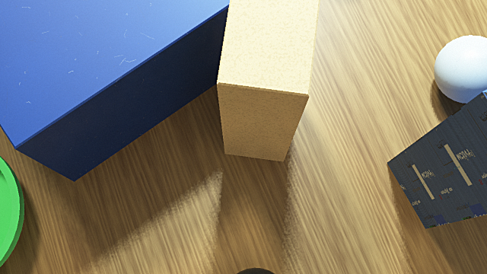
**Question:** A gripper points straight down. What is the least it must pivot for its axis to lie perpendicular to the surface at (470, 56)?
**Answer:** roughly 22 degrees

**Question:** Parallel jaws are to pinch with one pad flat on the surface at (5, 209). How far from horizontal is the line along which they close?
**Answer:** roughly 90 degrees

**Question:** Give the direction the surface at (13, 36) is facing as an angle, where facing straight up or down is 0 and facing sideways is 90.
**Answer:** roughly 0 degrees

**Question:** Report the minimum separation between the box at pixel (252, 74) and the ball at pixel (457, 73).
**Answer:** roughly 3.5 inches

